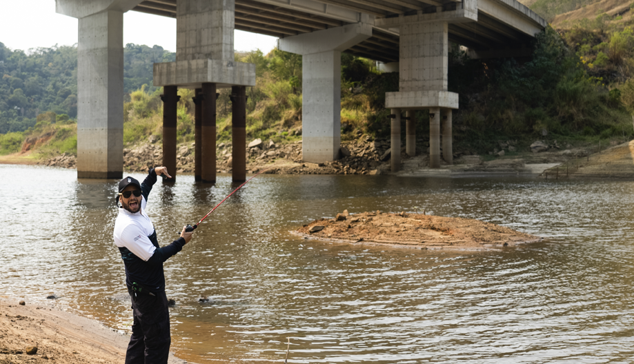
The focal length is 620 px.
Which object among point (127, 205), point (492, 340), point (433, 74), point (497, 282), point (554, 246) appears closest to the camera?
point (127, 205)

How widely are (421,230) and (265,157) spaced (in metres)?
38.7

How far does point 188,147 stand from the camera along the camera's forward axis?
2182 inches

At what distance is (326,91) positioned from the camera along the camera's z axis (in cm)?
4961

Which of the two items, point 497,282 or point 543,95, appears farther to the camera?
point 543,95

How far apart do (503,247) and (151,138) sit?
53002 millimetres

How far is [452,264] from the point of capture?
36.9ft

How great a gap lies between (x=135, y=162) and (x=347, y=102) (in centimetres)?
2051

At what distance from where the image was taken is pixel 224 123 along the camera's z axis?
6222 centimetres

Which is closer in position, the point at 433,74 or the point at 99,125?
the point at 99,125

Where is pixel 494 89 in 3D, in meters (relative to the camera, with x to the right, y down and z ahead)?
(15.77, -8.17, 55.40)

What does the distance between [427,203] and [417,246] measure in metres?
10.0

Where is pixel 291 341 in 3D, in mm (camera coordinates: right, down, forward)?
(-280, 1748, 6792)

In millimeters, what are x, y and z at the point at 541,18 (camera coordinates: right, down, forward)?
(21078, -15348, 58852)

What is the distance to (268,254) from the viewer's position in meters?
12.4

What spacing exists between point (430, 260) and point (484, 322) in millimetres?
4179

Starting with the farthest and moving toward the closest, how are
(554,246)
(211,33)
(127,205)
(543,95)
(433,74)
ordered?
(543,95) > (433,74) > (211,33) > (554,246) > (127,205)

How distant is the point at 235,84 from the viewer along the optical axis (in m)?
32.0

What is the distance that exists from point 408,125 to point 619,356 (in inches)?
1653

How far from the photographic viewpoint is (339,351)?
644 cm

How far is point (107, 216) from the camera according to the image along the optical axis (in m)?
18.5

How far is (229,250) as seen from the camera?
12855mm
